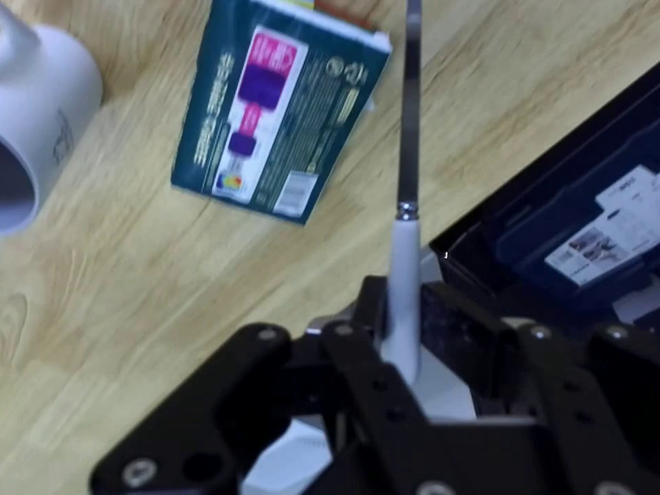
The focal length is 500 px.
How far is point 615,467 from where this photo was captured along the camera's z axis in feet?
0.245

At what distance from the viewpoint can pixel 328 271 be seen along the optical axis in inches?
18.91

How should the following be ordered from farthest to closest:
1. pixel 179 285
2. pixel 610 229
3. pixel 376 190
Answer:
1. pixel 610 229
2. pixel 179 285
3. pixel 376 190

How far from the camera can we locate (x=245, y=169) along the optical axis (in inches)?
14.31

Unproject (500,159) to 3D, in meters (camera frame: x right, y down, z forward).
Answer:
(0.133, -0.069, 0.400)

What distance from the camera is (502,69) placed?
0.351 m

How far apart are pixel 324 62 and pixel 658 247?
0.670 metres

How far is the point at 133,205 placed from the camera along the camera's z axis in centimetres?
42.4

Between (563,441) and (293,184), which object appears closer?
(563,441)

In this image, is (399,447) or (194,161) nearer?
(399,447)

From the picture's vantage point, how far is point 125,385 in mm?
611

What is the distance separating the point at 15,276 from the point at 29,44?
281 mm

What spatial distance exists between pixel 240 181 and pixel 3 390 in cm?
48.2

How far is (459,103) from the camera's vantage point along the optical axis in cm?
36.7

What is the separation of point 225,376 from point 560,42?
13.18 inches

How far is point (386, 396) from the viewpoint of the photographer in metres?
0.094

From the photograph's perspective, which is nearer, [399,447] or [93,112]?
[399,447]

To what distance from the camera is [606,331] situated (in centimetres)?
12.3

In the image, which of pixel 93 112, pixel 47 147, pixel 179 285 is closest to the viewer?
pixel 47 147

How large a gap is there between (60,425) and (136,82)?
0.542 metres

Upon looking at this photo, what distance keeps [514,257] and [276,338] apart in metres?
0.710

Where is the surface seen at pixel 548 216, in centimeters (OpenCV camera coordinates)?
(30.6, -4.4, 71.6)

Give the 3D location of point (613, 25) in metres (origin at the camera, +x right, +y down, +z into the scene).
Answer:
(0.184, -0.144, 0.334)
